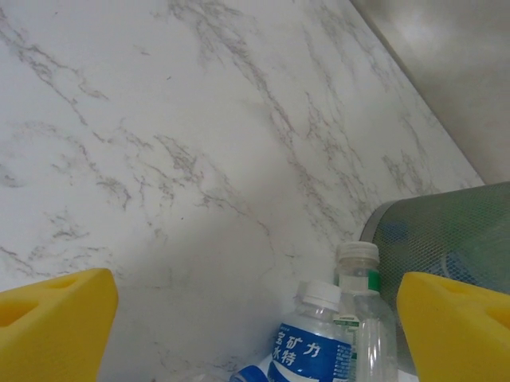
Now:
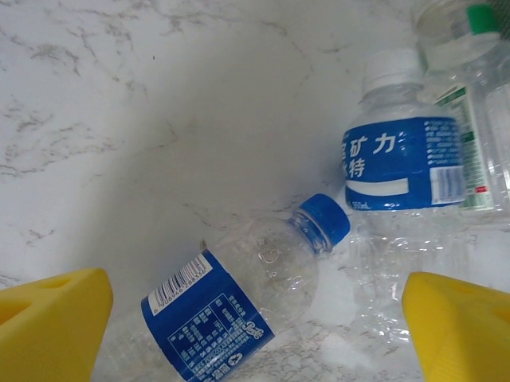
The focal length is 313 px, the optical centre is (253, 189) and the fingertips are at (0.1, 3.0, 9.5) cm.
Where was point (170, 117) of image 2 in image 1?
[173, 266]
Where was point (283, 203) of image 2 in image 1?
[222, 360]
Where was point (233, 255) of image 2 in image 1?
out of view
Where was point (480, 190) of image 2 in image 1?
out of view
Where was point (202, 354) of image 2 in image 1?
out of view
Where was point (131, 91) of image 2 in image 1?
[156, 237]
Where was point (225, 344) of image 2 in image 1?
out of view
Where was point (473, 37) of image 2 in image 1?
[368, 290]
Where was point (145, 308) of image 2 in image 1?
out of view
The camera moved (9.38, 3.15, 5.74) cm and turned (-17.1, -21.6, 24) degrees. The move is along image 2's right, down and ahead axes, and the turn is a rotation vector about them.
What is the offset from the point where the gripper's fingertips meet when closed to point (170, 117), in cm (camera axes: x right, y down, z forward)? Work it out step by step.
Same point in image 1: (173, 266)
Lens distortion: small
With the camera's turn undone = (173, 266) rotated by (17.1, 21.6, -24) degrees = (308, 173)
Shift in x = 308 - 170 = 138 px
Pixels from centre = 308 - 253 = 55 px
Depth = (focal length × move right - pixels from centre × move ahead) / shift = (313 × 9.38 - 55 × 5.74) / 138 = (2935.94 - 315.7) / 138 = 2620.24 / 138 = 19.0 cm
Right of the camera = (x - centre x) × depth / focal length = (170 - 253) × 19.0 / 313 = -5.0 cm
Down from the camera = (y - centre y) × depth / focal length = (117 - 189) × 19.0 / 313 = -4.4 cm
Offset = (right, down, depth) - fingertips = (-5.0, -4.4, 19.0) - (0.1, 3.0, 9.5) = (-5.1, -7.4, 9.5) cm
Would the fingertips close on that exact spot? no
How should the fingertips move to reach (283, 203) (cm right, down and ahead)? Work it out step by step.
Same point in image 1: (222, 360)
Lens distortion: small
With the camera's turn undone = (222, 360) rotated by (17.1, 21.6, -24) degrees = (389, 236)
Shift in x = 389 - 283 = 106 px
Pixels from centre = 389 - 253 = 136 px
Depth = (focal length × move right - pixels from centre × move ahead) / shift = (313 × 9.38 - 136 × 5.74) / 106 = (2935.94 - 780.64) / 106 = 2155.3 / 106 = 20.3 cm
Right of the camera = (x - centre x) × depth / focal length = (283 - 253) × 20.3 / 313 = 1.9 cm
Down from the camera = (y - centre y) × depth / focal length = (203 - 189) × 20.3 / 313 = 0.9 cm
Offset = (right, down, depth) - fingertips = (1.9, 0.9, 20.3) - (0.1, 3.0, 9.5) = (1.8, -2.1, 10.8) cm
Would the fingertips close on that exact spot? no
